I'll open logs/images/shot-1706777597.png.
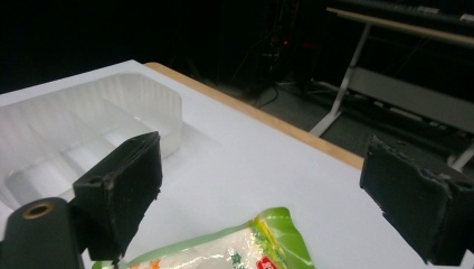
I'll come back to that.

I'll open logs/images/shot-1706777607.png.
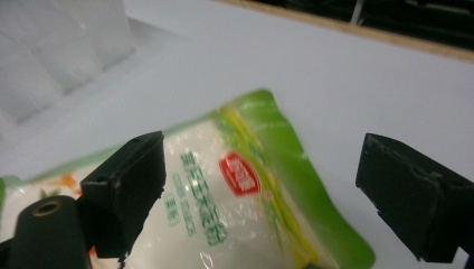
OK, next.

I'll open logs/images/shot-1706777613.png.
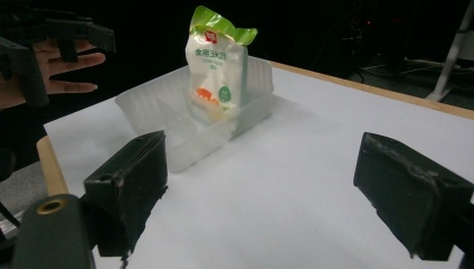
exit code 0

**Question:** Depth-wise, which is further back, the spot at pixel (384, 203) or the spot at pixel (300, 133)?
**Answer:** the spot at pixel (300, 133)

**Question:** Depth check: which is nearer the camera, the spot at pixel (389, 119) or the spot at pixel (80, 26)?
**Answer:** the spot at pixel (80, 26)

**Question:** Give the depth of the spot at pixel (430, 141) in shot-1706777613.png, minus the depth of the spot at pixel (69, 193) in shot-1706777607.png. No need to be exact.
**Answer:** 19 cm

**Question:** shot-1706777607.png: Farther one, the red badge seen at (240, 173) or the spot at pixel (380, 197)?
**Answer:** the red badge seen at (240, 173)

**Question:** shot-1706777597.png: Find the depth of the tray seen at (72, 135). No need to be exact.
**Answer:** 38 cm

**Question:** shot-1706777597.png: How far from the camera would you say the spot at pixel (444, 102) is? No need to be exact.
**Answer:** 134 cm

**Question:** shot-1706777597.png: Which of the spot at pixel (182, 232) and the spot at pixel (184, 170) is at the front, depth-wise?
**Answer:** the spot at pixel (182, 232)

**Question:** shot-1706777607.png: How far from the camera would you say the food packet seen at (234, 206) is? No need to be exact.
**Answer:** 15 cm

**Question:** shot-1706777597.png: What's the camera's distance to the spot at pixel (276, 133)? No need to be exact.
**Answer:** 47 cm

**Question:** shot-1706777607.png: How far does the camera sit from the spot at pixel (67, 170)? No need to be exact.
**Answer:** 17 cm

